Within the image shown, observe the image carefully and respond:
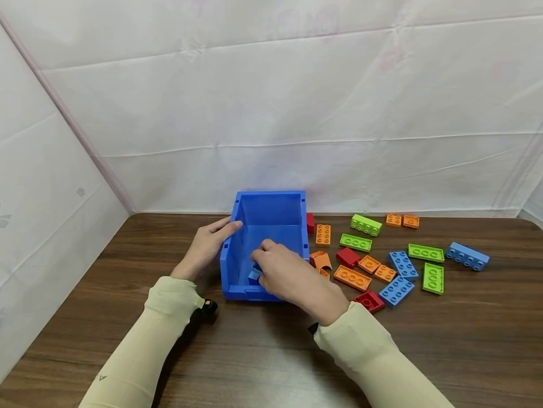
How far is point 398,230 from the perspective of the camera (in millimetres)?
627

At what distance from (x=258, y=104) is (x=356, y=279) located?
41.9 cm

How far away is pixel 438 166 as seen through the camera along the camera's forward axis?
0.571 metres

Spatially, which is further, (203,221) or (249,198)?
(203,221)

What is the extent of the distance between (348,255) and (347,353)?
274 millimetres

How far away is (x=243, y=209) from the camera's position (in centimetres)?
61.1

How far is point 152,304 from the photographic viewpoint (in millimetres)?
395

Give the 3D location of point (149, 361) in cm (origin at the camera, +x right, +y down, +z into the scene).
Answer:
(-16.5, 23.5, 35.6)

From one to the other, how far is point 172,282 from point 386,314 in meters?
0.368

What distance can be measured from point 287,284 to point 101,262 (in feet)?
1.534

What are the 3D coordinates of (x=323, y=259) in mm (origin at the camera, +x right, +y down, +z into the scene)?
(105, 124, 541)

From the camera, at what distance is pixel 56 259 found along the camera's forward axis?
1.645 feet

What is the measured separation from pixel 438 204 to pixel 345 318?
462 mm

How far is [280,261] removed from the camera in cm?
37.7

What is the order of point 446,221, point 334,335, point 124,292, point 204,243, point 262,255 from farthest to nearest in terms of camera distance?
point 446,221, point 124,292, point 204,243, point 262,255, point 334,335

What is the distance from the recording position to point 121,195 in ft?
2.230

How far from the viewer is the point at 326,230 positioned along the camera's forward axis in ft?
2.045

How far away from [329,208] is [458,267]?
11.43 inches

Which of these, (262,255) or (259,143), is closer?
(262,255)

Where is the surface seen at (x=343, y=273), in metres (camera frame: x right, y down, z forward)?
(0.143, 0.153, 0.529)

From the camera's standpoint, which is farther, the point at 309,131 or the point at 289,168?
the point at 289,168

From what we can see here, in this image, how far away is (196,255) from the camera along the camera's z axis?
45.2 centimetres

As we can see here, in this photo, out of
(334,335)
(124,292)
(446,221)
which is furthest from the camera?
(446,221)
